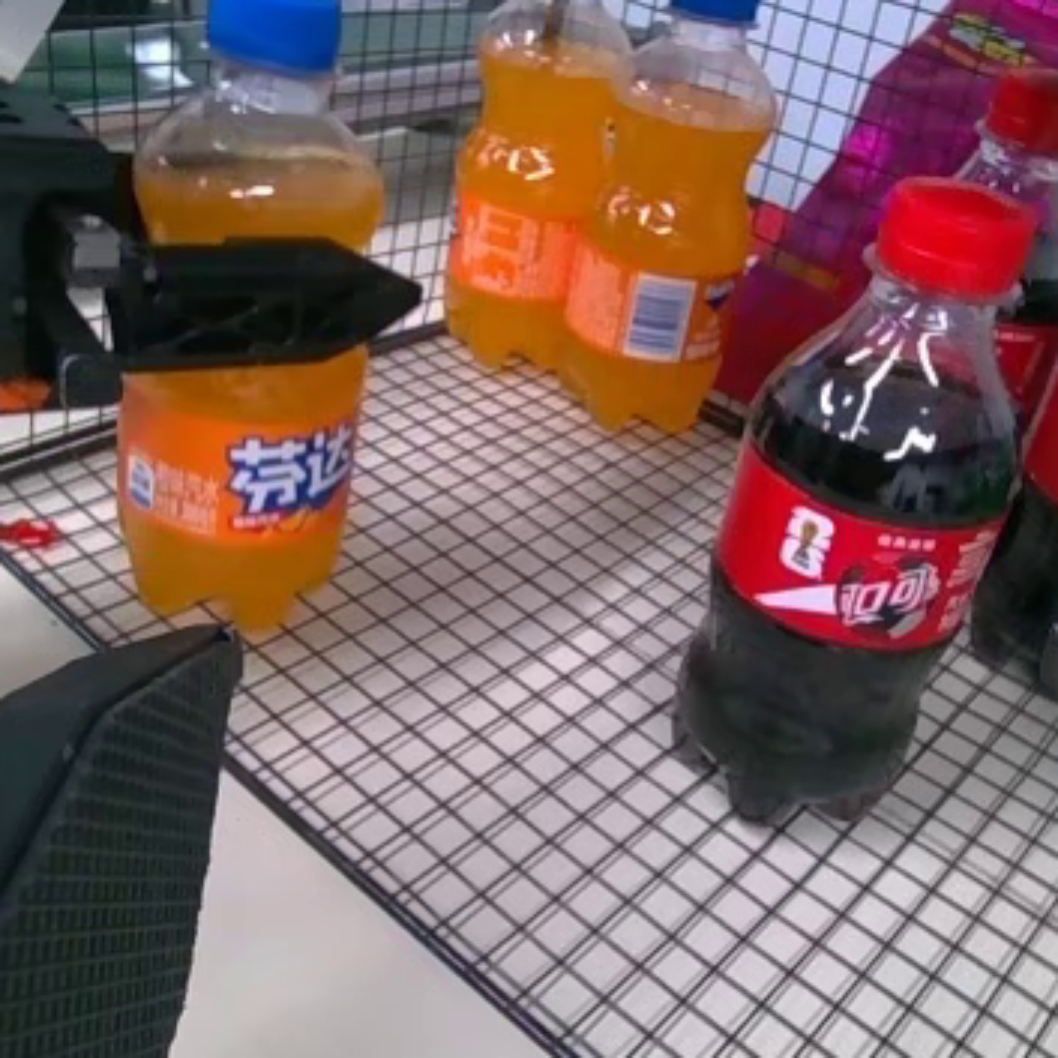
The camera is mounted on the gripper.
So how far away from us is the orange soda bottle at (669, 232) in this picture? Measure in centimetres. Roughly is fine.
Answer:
40 cm
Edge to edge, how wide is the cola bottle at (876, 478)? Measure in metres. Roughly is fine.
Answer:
0.06 m
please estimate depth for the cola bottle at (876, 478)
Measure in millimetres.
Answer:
245 mm
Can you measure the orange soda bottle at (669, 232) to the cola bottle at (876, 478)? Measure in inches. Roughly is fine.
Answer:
7 in
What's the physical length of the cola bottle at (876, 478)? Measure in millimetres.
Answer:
152 mm
